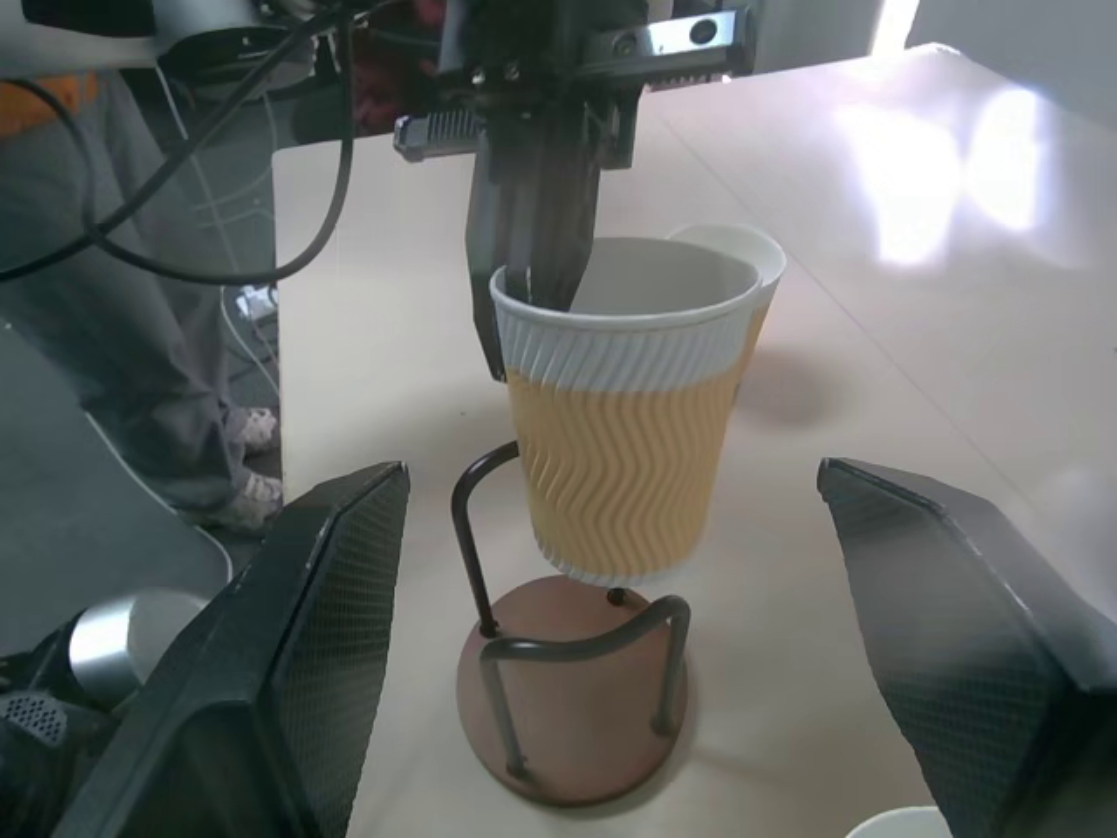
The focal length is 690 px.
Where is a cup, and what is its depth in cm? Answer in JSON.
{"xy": [622, 379], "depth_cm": 16.3}
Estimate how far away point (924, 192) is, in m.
0.60
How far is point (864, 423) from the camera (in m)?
0.42
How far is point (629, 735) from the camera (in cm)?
29.5
